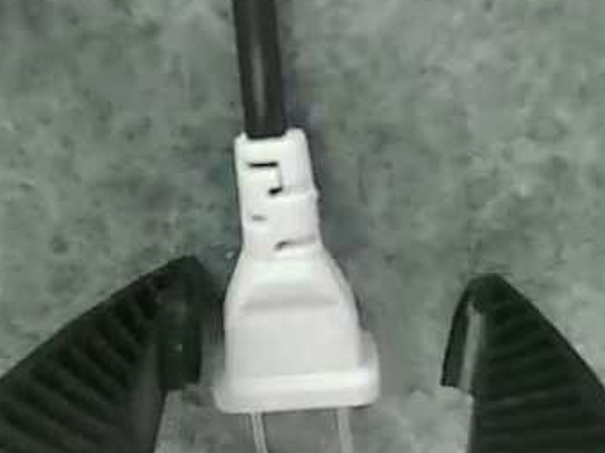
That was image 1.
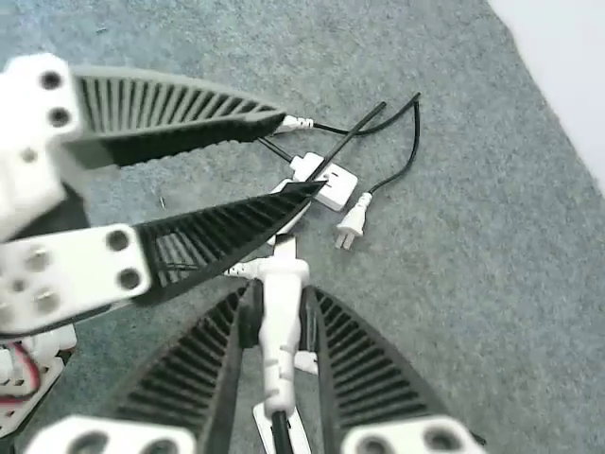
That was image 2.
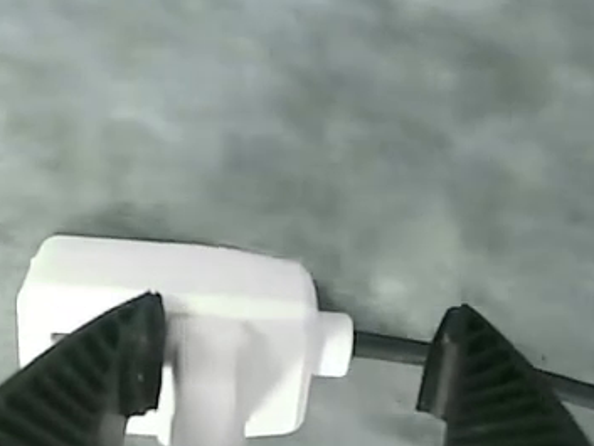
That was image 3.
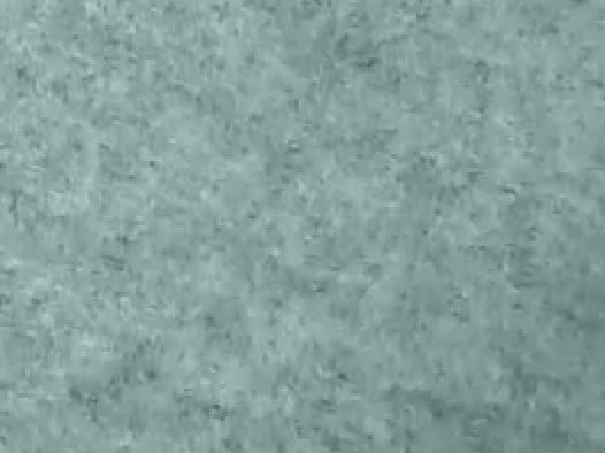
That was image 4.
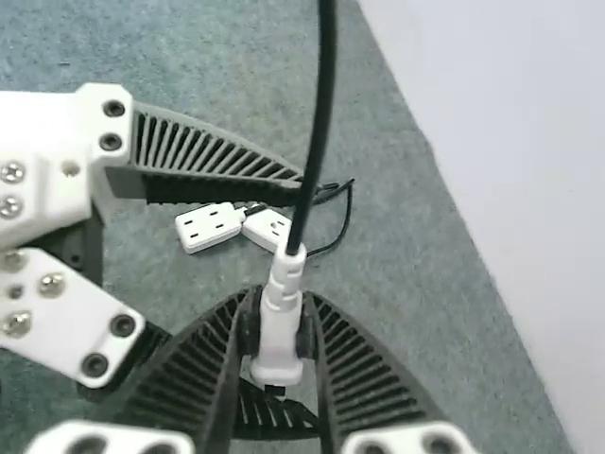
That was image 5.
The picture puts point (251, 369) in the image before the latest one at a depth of 20.8 cm.
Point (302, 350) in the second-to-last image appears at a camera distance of 21.3 cm.
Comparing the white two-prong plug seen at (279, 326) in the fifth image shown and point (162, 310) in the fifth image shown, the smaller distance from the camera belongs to the white two-prong plug seen at (279, 326) in the fifth image shown.
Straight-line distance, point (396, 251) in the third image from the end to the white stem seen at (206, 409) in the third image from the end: 4.3 cm.
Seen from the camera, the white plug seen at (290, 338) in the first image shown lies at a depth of 11.2 cm.
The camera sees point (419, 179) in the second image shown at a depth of 41.7 cm.
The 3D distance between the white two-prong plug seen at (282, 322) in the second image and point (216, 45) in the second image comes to 35.0 cm.
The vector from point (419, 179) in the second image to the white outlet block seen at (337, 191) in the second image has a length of 10.0 cm.
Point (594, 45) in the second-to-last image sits 27.9 cm from the camera.
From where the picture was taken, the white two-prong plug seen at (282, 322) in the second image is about 12.0 cm away.
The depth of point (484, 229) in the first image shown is 11.8 cm.
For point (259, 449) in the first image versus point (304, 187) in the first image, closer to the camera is point (304, 187) in the first image.
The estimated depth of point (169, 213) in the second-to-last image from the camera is 22.0 cm.
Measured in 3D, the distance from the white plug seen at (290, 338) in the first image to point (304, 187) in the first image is 2.2 cm.
